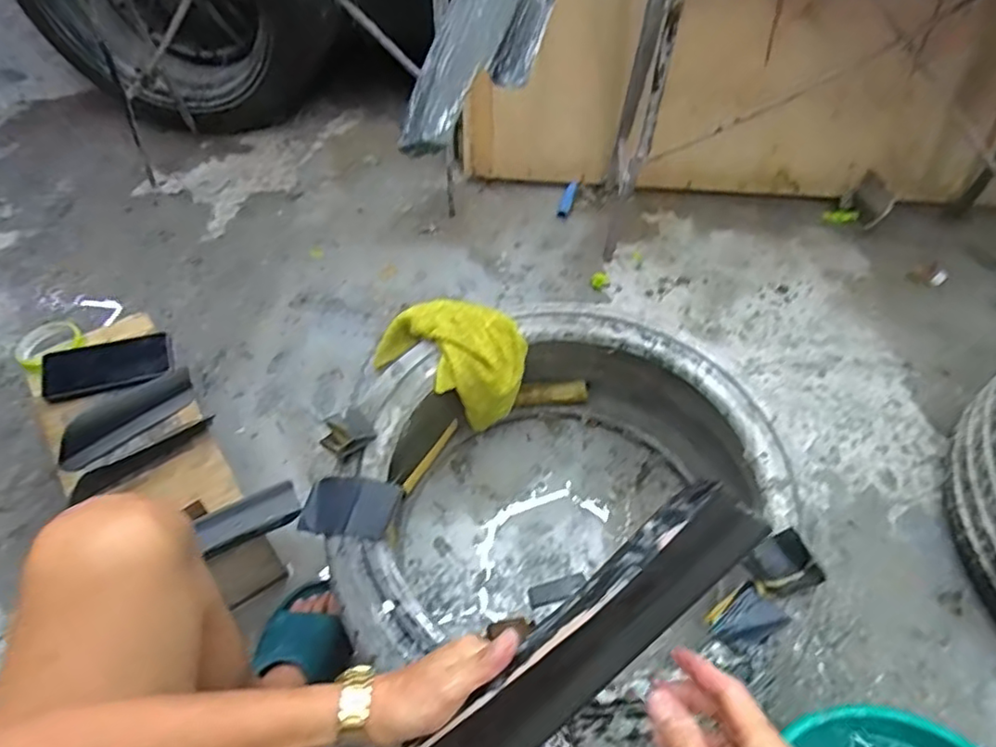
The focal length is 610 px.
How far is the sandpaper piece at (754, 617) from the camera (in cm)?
62.7
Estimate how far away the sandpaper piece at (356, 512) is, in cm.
70.2
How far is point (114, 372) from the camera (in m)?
0.860
